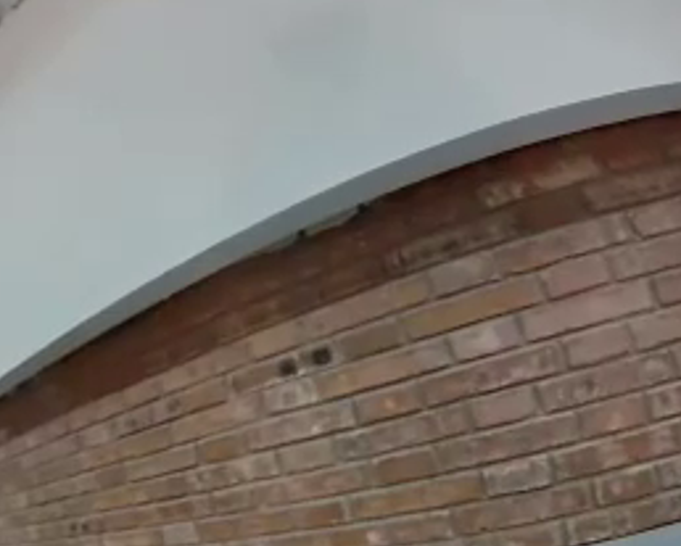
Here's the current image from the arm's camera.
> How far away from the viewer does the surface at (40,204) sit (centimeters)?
Approximately 79.2 cm
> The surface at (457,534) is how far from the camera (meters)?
Approximately 0.585 m
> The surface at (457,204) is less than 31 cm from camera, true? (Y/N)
N
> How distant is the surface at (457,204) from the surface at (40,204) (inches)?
Approximately 33.7 in
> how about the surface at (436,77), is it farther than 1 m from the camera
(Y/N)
N
